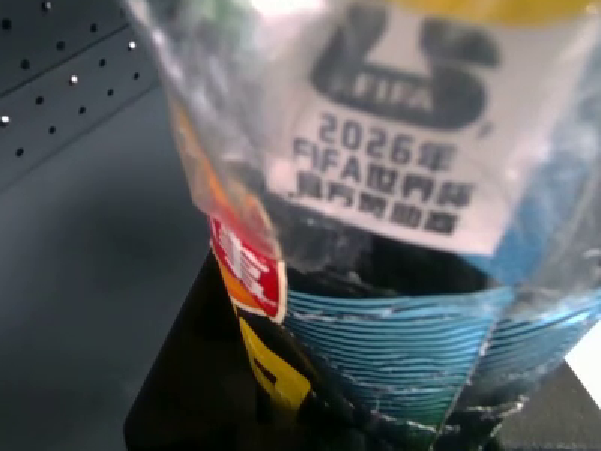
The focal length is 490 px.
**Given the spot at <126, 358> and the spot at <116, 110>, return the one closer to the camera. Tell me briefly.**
The spot at <126, 358> is in front.

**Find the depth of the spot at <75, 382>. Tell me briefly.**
233 mm or so.

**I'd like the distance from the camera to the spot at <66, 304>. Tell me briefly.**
Maybe 261 mm.

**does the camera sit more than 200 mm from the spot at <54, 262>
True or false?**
true

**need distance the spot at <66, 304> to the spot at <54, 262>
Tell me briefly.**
Just about 30 mm.

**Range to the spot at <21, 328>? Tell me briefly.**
Around 249 mm.

